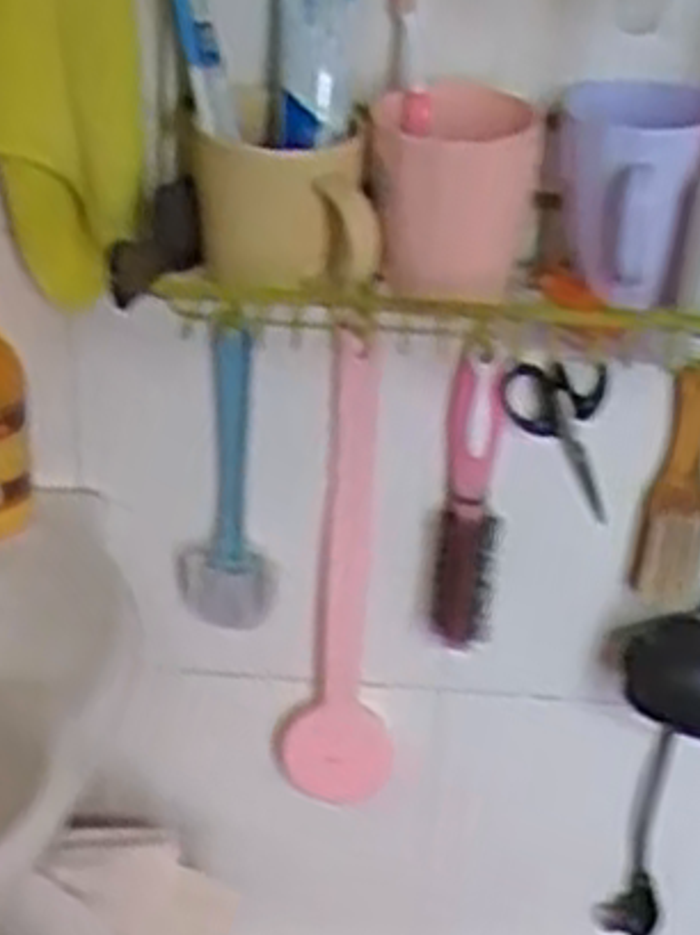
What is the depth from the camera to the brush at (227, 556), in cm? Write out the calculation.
Edges: (227, 325), (225, 628)
Actual size across the view: about 18.3 cm
Size in the image = sqrt((227 - 225)^2 + (628 - 325)^2) = 303 px
Focal length: about 1580 px
Distance = focal length * actual size / size in the image = 1580 * 18.3 / 303 = 95.4 cm
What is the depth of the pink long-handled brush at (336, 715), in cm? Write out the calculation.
Edges: (339, 331), (339, 803)
Actual size across the view: about 30.1 cm
Size in the image = 803 - 331 = 472 px
Distance = focal length * actual size / size in the image = 1580 * 30.1 / 472 = 100.8 cm
